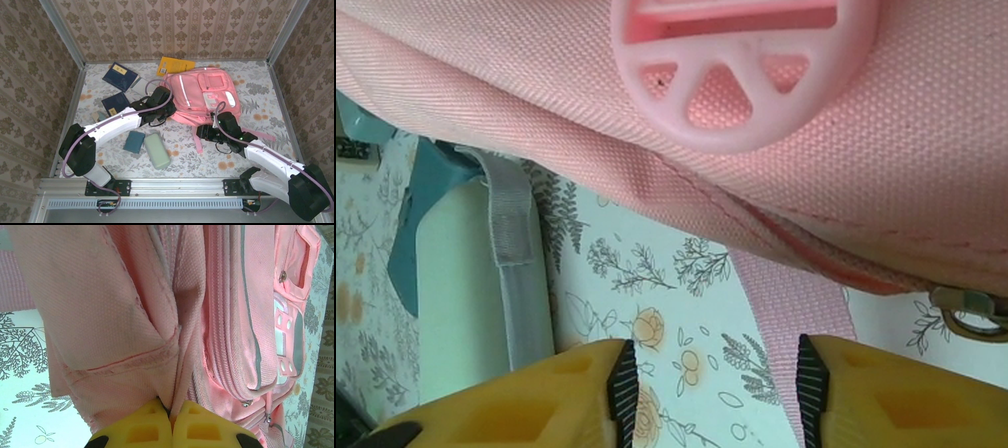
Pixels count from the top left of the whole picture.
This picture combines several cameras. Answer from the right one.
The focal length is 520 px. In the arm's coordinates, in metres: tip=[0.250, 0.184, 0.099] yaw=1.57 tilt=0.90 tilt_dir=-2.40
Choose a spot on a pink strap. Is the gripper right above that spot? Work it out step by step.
Pink strap: at (792, 310)
Going straight down, the gripper lands at: (896, 313)
Offset right in the picture ≈ -0.035 m
Offset up in the picture ≈ -0.001 m
Picture right, in the arm's axes = (cos(yaw), sin(yaw)) = (cos(1.57), sin(1.57)) = (0.001, 1.000)
Picture up, in the arm's axes = (-sin(yaw), cos(yaw)) = (-1.000, 0.001)
Move = offset right × picture right + offset up × picture up = -0.035 × (0.001, 1.000) + (-0.001) × (-1.000, 0.001) = (0.001, -0.035) m
Goal = tip + move = (0.250, 0.184) + (0.001, -0.035) = (0.251, 0.149) m
Distance to move = √(0.001² + (-0.035)²) = 0.035 m
Lined up (within 0.02 m)? 0.035 ≥ 0.02, so no
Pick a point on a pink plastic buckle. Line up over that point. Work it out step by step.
Pink plastic buckle: at (740, 24)
Going straight down, the gripper lands at: (896, 313)
Offset right in the picture ≈ 0.021 m, ignoring height (the point only appears left of the landing spot because of the viewpoint)
Offset up in the picture ≈ 0.052 m
Picture right, in the arm's axes = (cos(yaw), sin(yaw)) = (cos(1.57), sin(1.57)) = (0.001, 1.000)
Picture up, in the arm's axes = (-sin(yaw), cos(yaw)) = (-1.000, 0.001)
Move = offset right × picture right + offset up × picture up = 0.021 × (0.001, 1.000) + 0.052 × (-1.000, 0.001) = (-0.052, 0.021) m
Goal = tip + move = (0.250, 0.184) + (-0.052, 0.021) = (0.198, 0.205) m
Distance to move = √((-0.052)² + 0.021²) = 0.056 m
Already lined up (within 0.02 m)? 0.056 ≥ 0.02, so no
